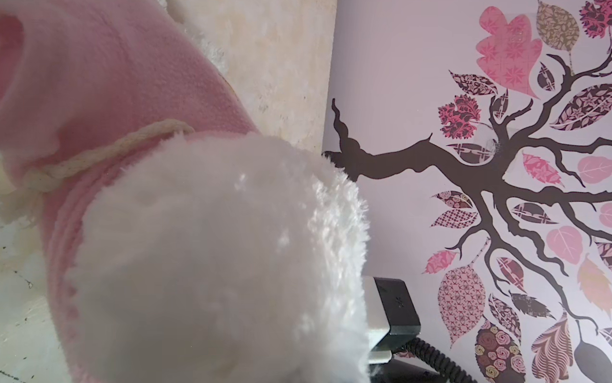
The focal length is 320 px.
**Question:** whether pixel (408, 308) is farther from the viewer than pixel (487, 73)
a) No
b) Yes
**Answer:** a

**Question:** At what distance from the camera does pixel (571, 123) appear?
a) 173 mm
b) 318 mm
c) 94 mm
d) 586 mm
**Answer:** d

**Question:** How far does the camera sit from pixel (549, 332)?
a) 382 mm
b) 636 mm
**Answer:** b

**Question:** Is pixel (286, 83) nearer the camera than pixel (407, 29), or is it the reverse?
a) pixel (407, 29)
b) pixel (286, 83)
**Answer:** b

